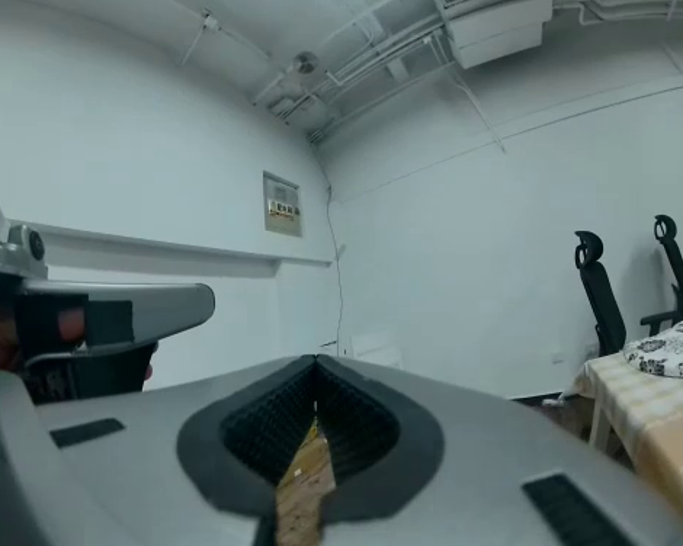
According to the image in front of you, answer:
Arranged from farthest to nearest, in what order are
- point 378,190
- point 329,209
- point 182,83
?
point 329,209 → point 378,190 → point 182,83

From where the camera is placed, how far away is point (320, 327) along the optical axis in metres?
1.94

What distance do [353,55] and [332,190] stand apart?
1.33 meters

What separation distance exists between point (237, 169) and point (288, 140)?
2.637 feet

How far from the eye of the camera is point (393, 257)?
1930 millimetres

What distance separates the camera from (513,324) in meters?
1.41

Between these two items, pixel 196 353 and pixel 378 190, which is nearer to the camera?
pixel 196 353

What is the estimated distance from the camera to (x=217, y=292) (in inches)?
50.69

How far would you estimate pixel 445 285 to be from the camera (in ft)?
5.56

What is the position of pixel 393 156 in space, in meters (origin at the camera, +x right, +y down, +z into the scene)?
(0.508, -1.095, 1.908)

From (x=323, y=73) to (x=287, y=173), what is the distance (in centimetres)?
101.2

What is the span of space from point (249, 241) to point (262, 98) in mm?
1417

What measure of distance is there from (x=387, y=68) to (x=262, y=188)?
1.77 m

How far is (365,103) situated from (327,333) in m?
2.36

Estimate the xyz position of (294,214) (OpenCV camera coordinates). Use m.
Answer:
(-0.412, -0.517, 1.856)

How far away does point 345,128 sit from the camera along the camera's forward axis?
85.02 inches

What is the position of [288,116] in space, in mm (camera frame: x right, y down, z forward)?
(-505, -1561, 1847)

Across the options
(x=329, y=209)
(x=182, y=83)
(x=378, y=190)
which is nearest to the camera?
(x=182, y=83)

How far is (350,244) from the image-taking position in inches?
84.94

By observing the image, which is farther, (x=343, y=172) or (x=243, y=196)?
(x=343, y=172)

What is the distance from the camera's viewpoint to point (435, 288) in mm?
1738

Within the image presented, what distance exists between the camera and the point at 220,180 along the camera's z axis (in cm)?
125.2
